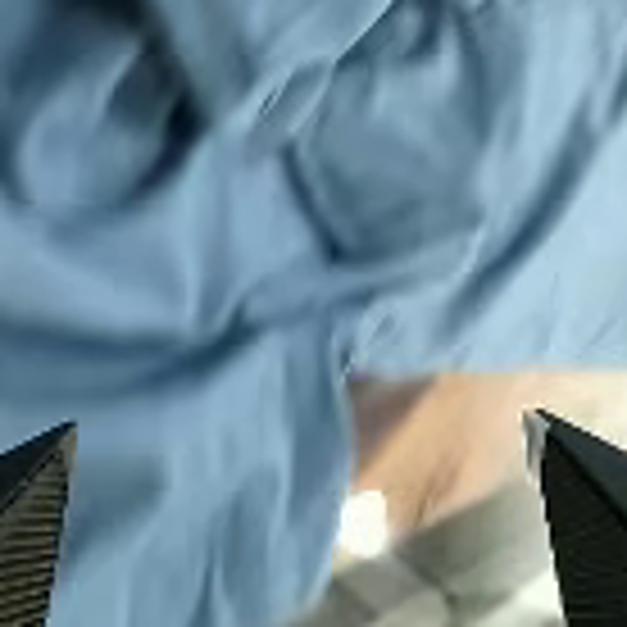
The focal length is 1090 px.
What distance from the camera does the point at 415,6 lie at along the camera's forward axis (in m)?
0.40

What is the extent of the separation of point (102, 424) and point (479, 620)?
15.12 inches

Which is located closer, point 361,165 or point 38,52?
point 38,52

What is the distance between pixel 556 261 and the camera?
53.1 cm

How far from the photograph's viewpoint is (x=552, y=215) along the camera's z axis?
504mm

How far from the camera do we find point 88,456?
1.103 ft

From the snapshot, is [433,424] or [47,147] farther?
[433,424]

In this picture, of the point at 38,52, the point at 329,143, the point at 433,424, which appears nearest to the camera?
the point at 38,52

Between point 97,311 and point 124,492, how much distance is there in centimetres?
6.8

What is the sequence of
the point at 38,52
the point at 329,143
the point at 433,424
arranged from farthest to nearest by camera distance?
the point at 433,424 > the point at 329,143 > the point at 38,52

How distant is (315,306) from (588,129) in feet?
0.60

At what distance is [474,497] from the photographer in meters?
0.61

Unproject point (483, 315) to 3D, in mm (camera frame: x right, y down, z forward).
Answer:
(77, 1, 493)

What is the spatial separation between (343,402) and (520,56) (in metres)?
0.16

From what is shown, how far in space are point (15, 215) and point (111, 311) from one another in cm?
4.9

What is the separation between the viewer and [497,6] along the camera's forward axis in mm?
432

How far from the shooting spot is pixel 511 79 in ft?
1.47

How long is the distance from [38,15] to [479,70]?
0.21m

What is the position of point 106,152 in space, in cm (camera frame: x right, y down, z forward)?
(-5.9, -4.6, 30.8)

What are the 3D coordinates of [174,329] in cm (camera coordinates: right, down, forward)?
(-4.4, 0.5, 34.9)

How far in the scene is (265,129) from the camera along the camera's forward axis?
0.36 metres

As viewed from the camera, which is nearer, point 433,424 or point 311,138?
point 311,138

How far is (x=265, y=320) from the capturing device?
38.6cm
